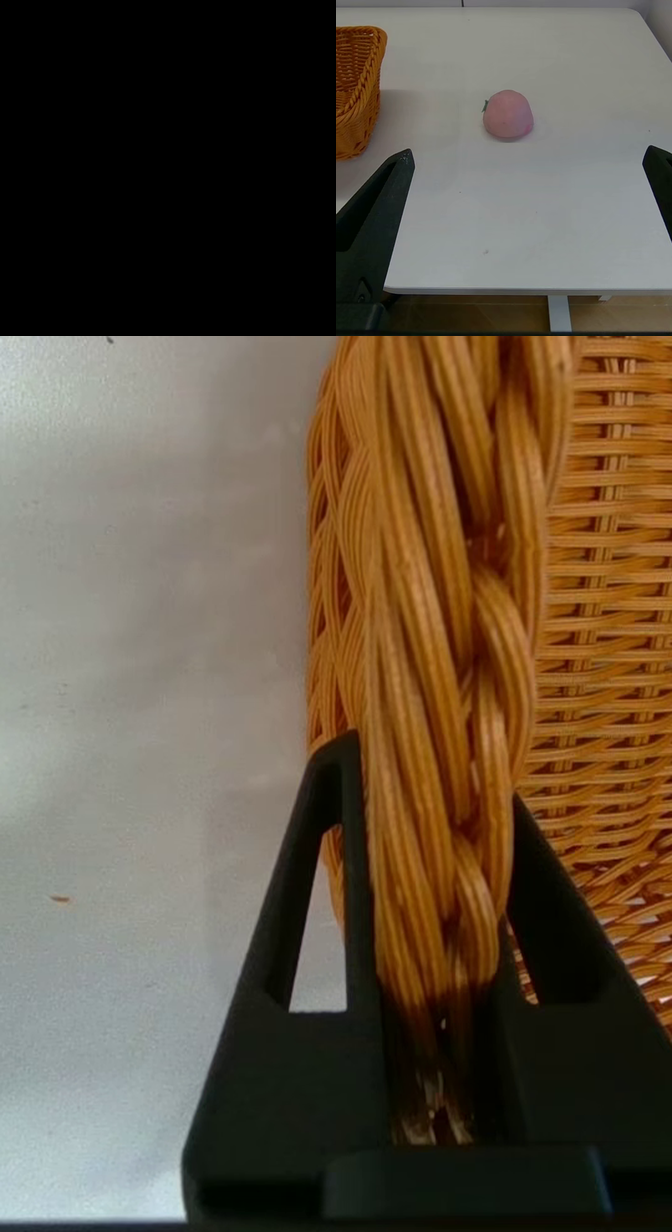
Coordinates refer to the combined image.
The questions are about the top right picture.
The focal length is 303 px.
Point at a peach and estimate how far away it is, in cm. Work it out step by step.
Pixel: (507, 115)
Edges: (483, 125), (530, 107)
Span in pixels = √((530 − 483)² + (125 − 107)²) = 50 px
Actual span ≈ 6.8 cm
Depth = focal length × actual span ÷ span in pixels = 303 × 6.8 ÷ 50 = 41.2 cm
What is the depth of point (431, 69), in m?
0.524
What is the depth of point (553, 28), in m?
0.614
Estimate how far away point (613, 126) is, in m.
0.428
